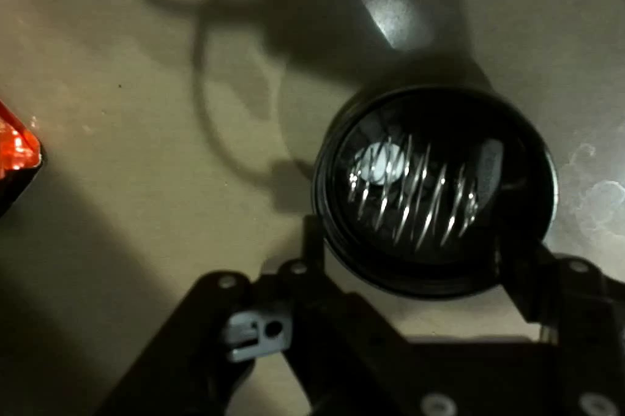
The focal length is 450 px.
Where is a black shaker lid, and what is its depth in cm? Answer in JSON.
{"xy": [434, 284], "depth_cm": 19.9}
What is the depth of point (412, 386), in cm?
7.2
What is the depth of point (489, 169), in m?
0.18
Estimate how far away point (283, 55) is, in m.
0.21
